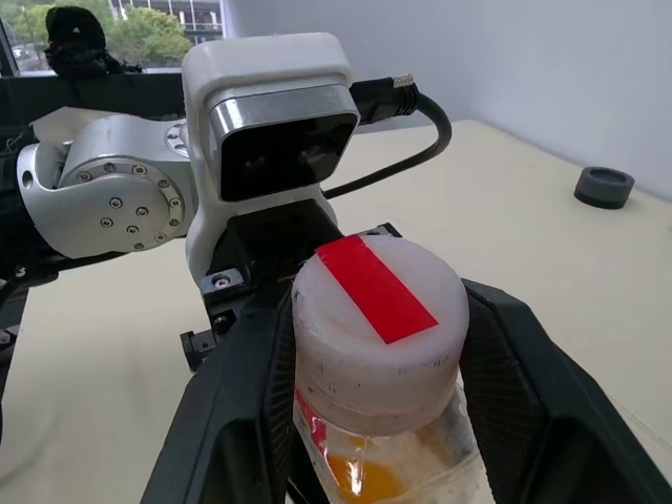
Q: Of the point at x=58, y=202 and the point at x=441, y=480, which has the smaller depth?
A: the point at x=441, y=480
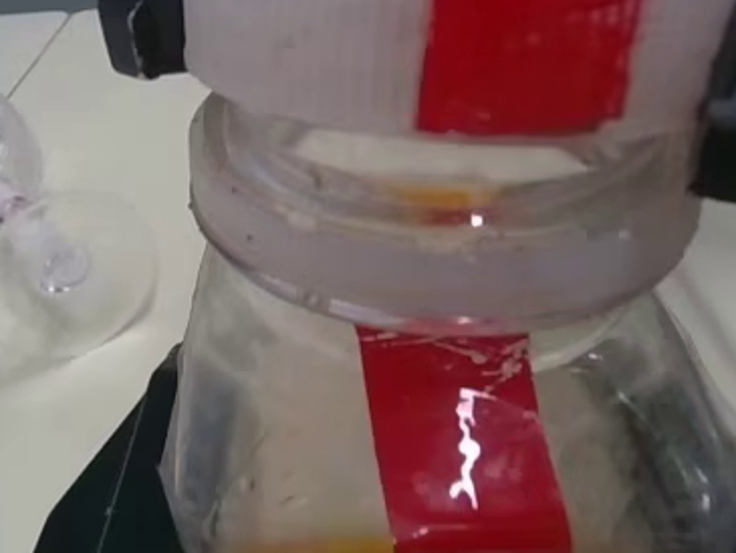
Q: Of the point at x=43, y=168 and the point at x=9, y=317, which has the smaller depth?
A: the point at x=9, y=317
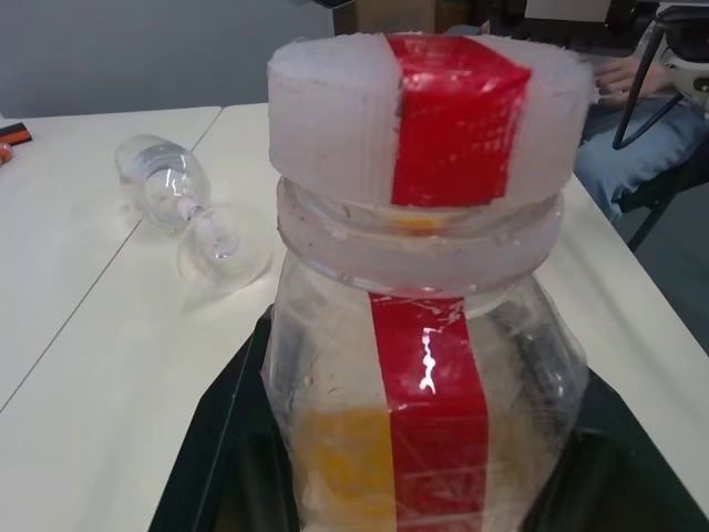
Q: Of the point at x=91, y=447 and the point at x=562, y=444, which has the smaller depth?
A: the point at x=562, y=444
